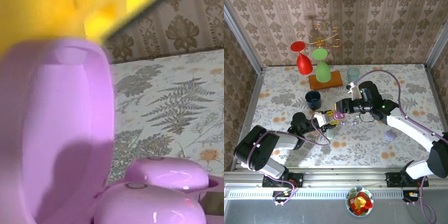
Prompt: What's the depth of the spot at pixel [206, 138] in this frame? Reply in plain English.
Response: The depth of the spot at pixel [206, 138] is 444 mm.

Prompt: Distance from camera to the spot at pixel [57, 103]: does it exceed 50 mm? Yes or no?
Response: Yes

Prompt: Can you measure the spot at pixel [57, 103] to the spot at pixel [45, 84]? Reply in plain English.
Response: The 3D distance between the spot at pixel [57, 103] and the spot at pixel [45, 84] comes to 7 mm.

